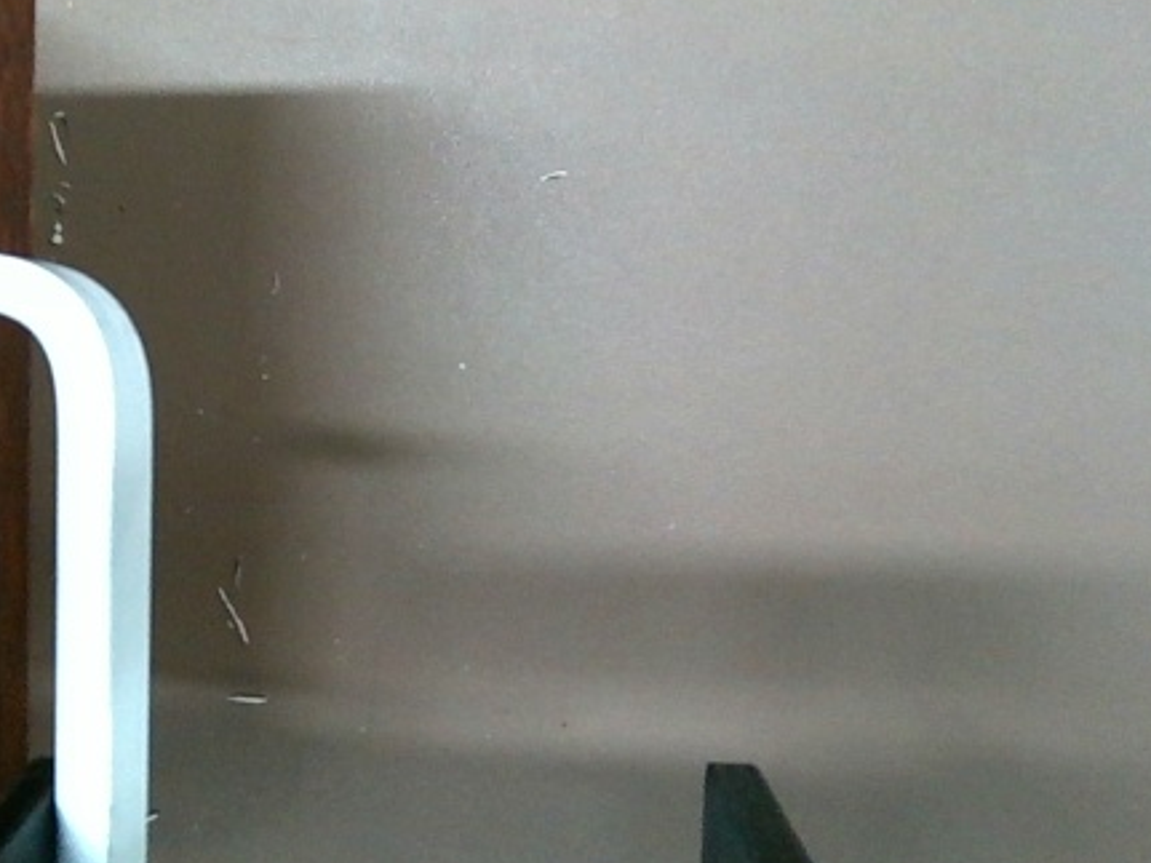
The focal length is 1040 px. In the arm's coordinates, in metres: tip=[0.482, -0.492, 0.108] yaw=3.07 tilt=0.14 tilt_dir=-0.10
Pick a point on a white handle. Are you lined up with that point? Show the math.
White handle: at (89, 337)
Going straight down, the gripper lands at: (488, 592)
Error right in the image ~ -0.032 m
Error up in the image ~ 0.073 m
Image right, in the arm's axes = (cos(yaw), sin(yaw)) = (cos(3.07), sin(3.07)) = (-0.997, 0.072)
Image up, in the arm's axes = (-sin(yaw), cos(yaw)) = (-0.072, -0.997)
Move = error right * image right + error up * image up = -0.032 * (-0.997, 0.072) + 0.073 * (-0.072, -0.997) = (0.027, -0.075) m
Target = tip + move = (0.482, -0.492) + (0.027, -0.075) = (0.509, -0.567) m
Distance to move = sqrt(0.027**2 + (-0.075)**2) = 0.080 m
Lined up (within 0.02 m)? 0.080 >= 0.02, so no
